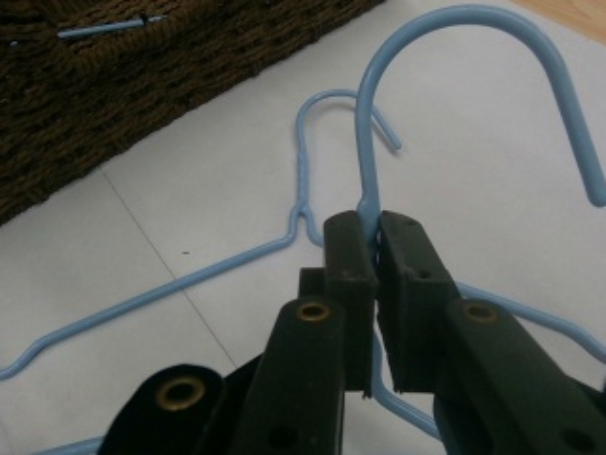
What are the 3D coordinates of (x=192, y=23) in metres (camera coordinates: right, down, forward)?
(-0.061, -0.113, 0.232)

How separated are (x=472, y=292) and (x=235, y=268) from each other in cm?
11.5

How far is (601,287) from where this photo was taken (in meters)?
0.179

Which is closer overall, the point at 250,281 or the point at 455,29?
the point at 250,281

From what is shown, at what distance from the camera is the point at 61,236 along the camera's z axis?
234 mm

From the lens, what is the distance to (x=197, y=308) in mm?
202

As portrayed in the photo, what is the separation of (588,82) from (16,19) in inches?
11.92

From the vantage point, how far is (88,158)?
24.4 cm

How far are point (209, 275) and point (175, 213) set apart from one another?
0.152ft

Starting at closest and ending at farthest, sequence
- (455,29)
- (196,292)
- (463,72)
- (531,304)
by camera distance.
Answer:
(531,304), (196,292), (463,72), (455,29)

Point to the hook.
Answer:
(472, 16)

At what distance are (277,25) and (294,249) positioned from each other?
5.94 inches

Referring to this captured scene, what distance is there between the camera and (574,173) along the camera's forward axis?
0.691 feet

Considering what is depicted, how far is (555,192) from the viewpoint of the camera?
0.206m

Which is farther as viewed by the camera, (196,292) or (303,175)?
(303,175)

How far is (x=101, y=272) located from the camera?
8.63 inches

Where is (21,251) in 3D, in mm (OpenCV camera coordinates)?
(-152, 13, 232)

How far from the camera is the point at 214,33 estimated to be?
24.7 centimetres
